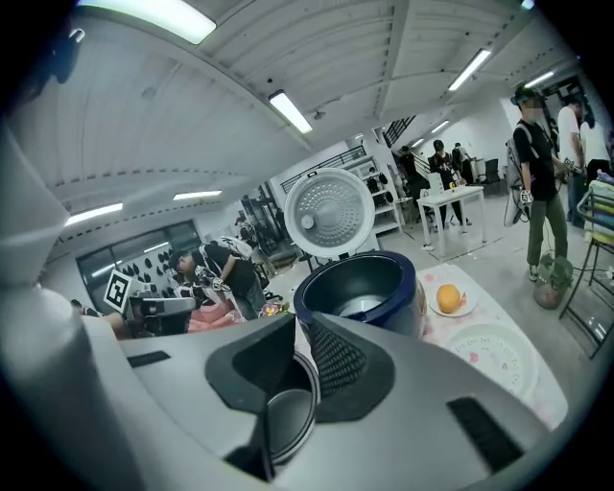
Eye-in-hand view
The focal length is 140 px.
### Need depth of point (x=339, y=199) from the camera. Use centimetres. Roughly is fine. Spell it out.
Forty-two centimetres

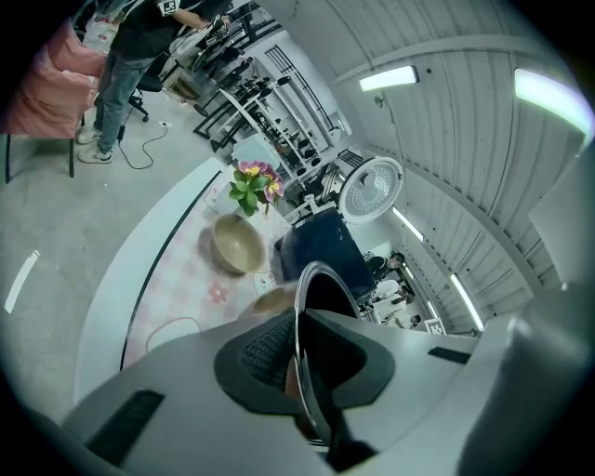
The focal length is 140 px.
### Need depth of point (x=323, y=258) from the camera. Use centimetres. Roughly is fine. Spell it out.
Thirty-one centimetres

